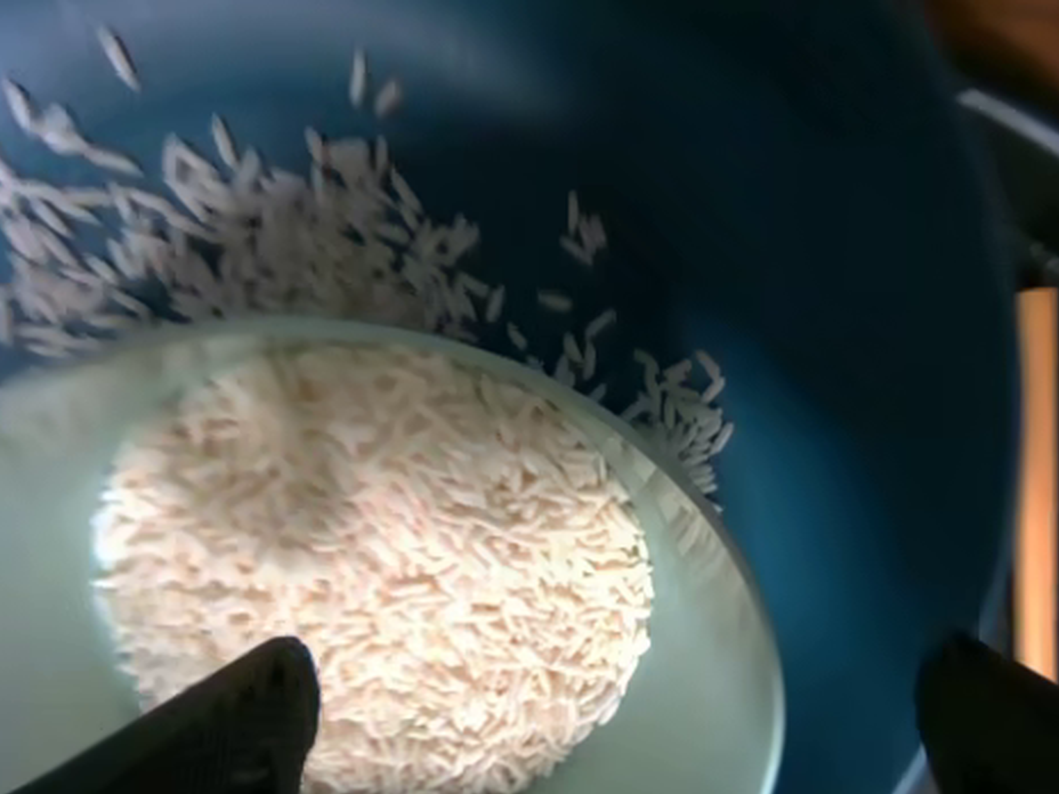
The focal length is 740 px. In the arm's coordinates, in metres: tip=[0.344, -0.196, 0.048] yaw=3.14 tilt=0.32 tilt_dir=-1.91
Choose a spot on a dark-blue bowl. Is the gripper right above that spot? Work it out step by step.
Dark-blue bowl: at (797, 274)
Spot straight below the gripper: (586, 551)
Offset right in the picture ≈ 0.031 m
Offset up in the picture ≈ 0.051 m
Picture right, in the arm's axes = (cos(yaw), sin(yaw)) = (cos(3.14), sin(3.14)) = (-1.000, 0.002)
Picture up, in the arm's axes = (-sin(yaw), cos(yaw)) = (-0.002, -1.000)
Move = offset right · picture right + offset up · picture up = 0.031 · (-1.000, 0.002) + 0.051 · (-0.002, -1.000) = (-0.031, -0.051) m
New position = tip + move = (0.344, -0.196) + (-0.031, -0.051) = (0.313, -0.247) m
Distance to move = √((-0.031)² + (-0.051)²) = 0.060 m
Lined up (within 0.02 m)? 0.060 ≥ 0.02, so no
